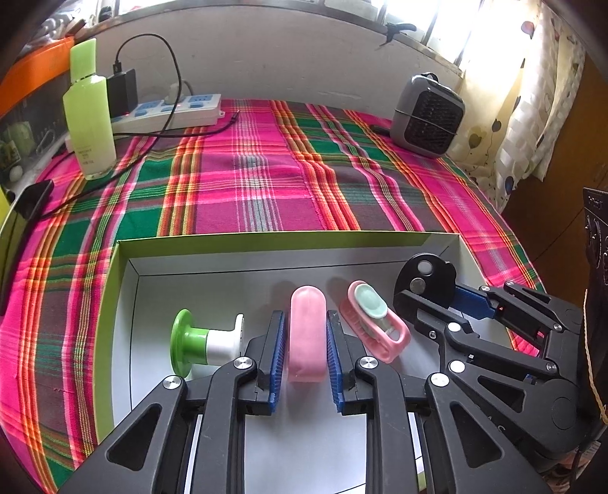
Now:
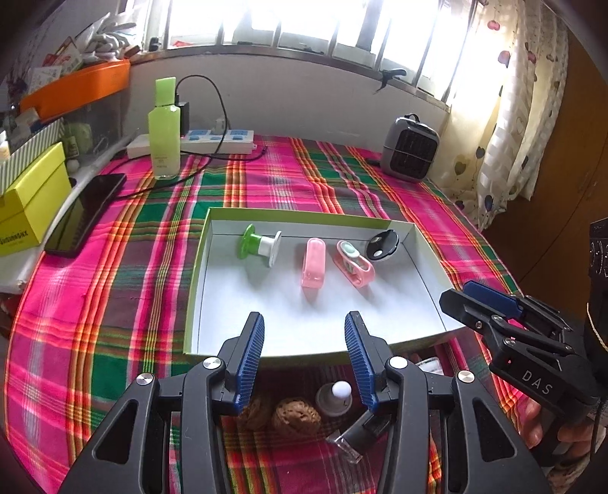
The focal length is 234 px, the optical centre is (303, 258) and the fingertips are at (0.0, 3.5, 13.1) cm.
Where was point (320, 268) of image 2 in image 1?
[317, 352]
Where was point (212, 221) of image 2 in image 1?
[131, 260]
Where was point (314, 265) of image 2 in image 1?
[306, 350]
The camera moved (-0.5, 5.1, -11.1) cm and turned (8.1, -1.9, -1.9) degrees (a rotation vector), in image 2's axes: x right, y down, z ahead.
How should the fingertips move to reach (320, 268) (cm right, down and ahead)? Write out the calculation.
Same point in image 1: (317, 352)
Lens distortion: small
With the camera's turn undone = (317, 352) rotated by (-8.1, 1.9, 1.9) degrees = (322, 394)
Disparity in y = 394 − 268 = 126 px
Pixels from centre = 394 − 258 = 136 px
Depth = (focal length × move down − pixels from centre × move ahead) / disparity = (234 × 5.1 − 136 × (-11.1)) / 126 = (1193.4 − (-1509.6)) / 126 = 2703 / 126 = 21.5 cm
Right of the camera = (x − centre x) × depth / focal length = (320 − 303) × 21.5 / 234 = 1.6 cm
Down from the camera = (y − centre y) × depth / focal length = (268 − 258) × 21.5 / 234 = 0.9 cm
Offset = (right, down, depth) − fingertips = (1.6, 0.9, 21.5) − (0.0, 3.5, 13.1) = (1.6, -2.6, 8.4) cm
Between the fingers? no
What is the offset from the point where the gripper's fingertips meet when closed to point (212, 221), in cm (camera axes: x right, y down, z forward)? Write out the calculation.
Same point in image 1: (131, 260)
Lens distortion: too large to triangulate
Depth ≈ 22.5 cm
Right of the camera ≈ -9.3 cm
Down from the camera ≈ -3.8 cm
Offset = (right, down, depth) − fingertips = (-9.3, -3.8, 22.5) − (0.0, 3.5, 13.1) = (-9.3, -7.3, 9.4) cm
Between the fingers? no
